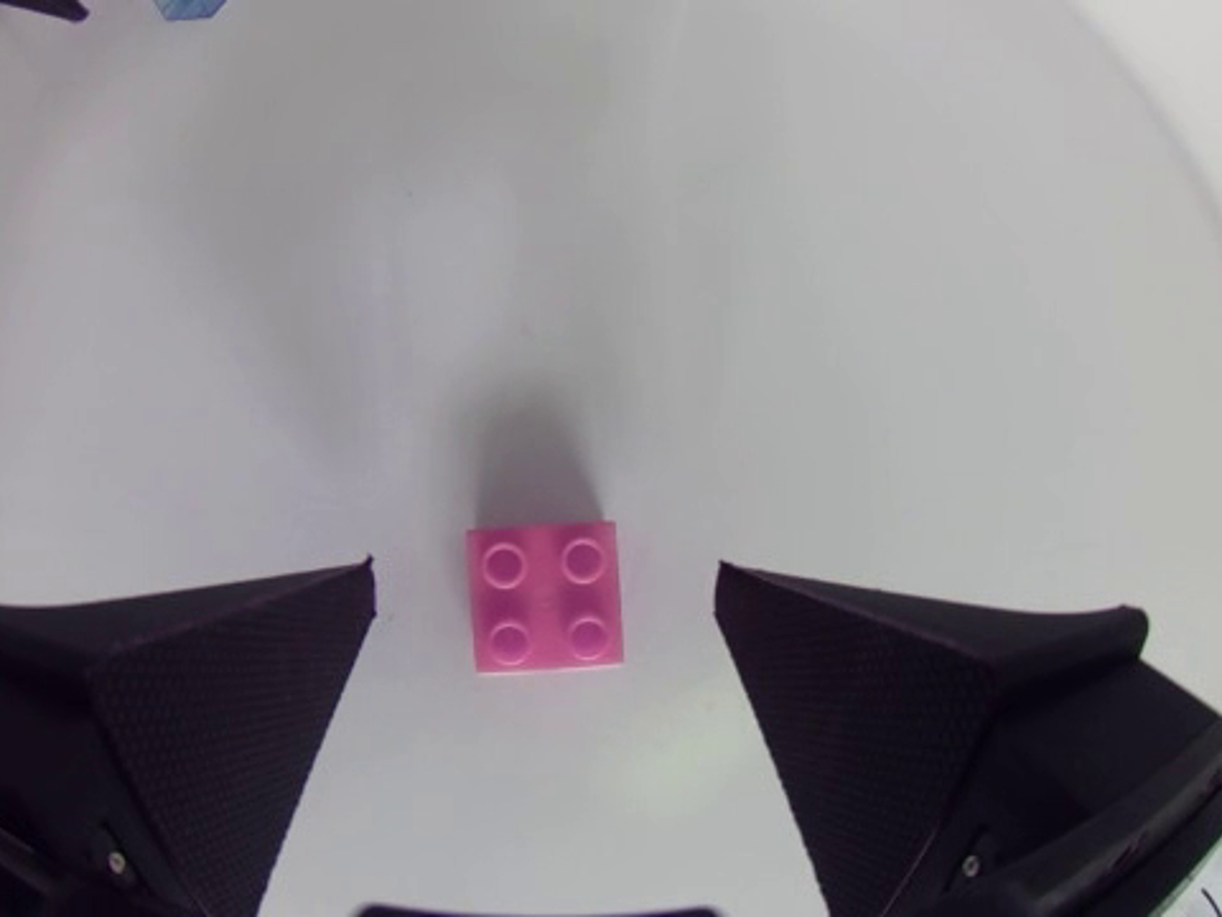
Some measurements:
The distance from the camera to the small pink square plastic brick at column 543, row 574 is 4.6 inches.
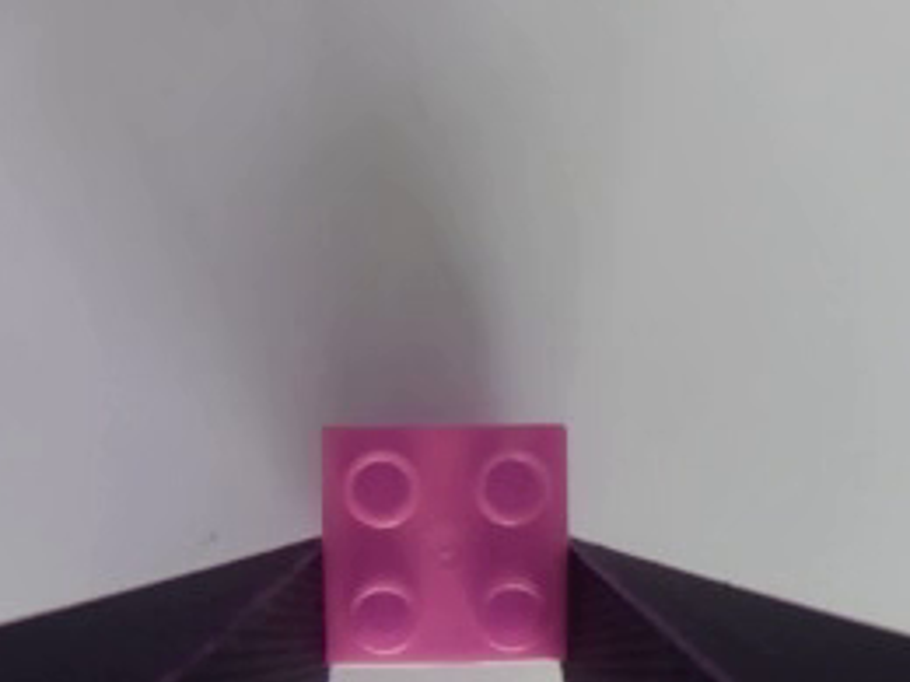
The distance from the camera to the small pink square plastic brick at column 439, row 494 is 3.9 inches.
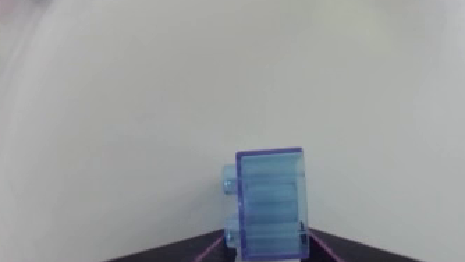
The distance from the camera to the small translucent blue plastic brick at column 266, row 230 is 3.7 inches.
